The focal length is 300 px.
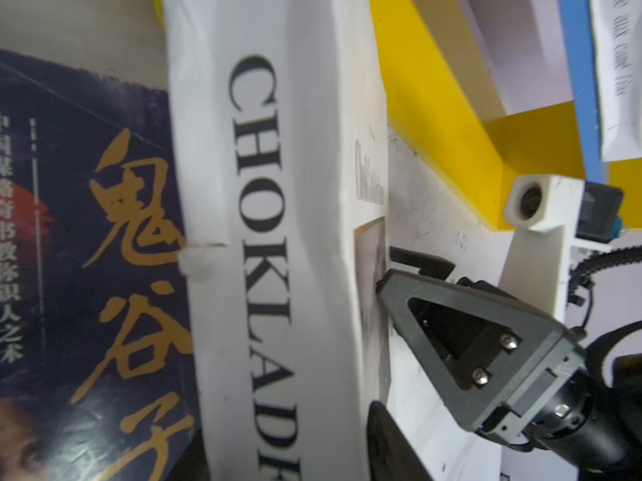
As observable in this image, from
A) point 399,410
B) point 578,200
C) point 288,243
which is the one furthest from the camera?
point 399,410

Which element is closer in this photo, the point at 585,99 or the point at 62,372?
the point at 62,372

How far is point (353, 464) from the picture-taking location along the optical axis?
0.062 m

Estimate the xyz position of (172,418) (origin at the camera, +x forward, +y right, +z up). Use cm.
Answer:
(11.8, -6.0, -6.7)

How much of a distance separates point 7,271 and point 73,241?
0.018 metres

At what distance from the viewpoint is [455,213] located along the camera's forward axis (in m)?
0.433

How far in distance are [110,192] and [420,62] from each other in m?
0.323

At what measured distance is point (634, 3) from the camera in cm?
16.6

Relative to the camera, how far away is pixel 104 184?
97mm

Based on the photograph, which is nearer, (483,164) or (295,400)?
(295,400)

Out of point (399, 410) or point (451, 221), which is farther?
point (451, 221)

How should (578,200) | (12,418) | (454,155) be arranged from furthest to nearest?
1. (454,155)
2. (578,200)
3. (12,418)

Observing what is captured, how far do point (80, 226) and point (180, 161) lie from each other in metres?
0.059

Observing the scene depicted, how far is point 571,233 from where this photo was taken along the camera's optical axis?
0.183m

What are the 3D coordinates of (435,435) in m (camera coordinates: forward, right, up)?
(0.390, 0.143, -0.231)

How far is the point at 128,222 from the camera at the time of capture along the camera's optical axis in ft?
0.337

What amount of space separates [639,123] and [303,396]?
320 millimetres

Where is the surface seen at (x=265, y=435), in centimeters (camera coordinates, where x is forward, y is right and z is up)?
(6.3, -1.2, -3.8)

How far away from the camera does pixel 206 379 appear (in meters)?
0.063

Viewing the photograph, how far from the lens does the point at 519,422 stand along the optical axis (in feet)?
0.538

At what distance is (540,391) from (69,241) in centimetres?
21.4

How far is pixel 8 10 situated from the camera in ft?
0.345

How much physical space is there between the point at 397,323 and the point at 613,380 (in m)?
0.145
